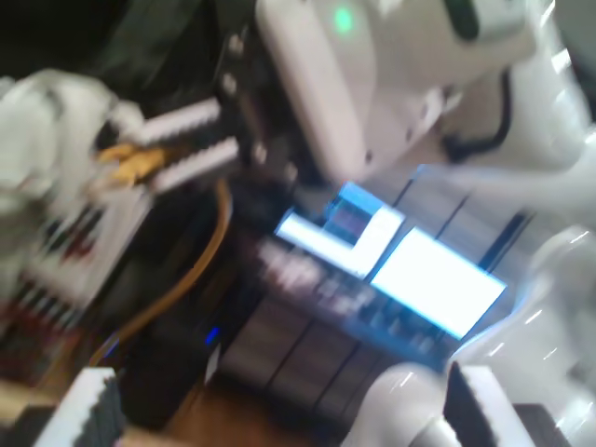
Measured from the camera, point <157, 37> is 272.8 centimetres away.
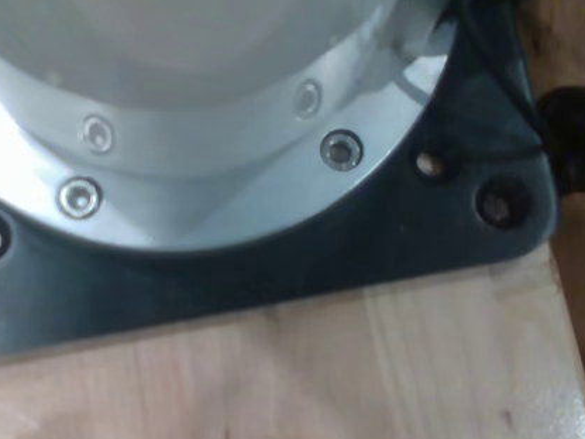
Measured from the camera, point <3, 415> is 17.6 centimetres away.
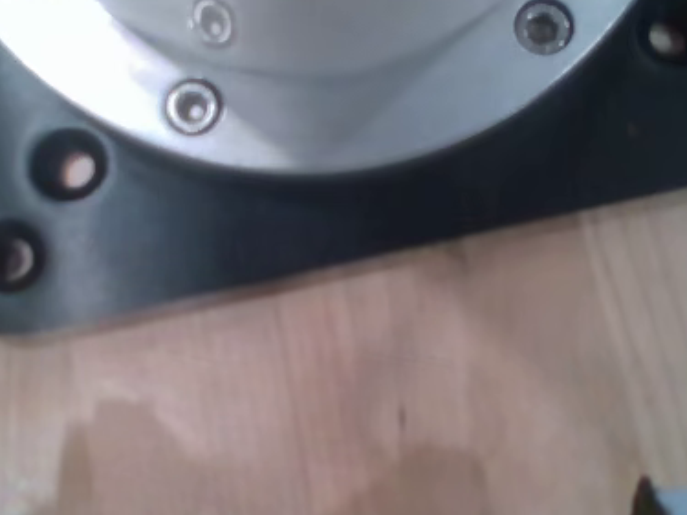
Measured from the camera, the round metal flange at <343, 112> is 16.7 centimetres away.
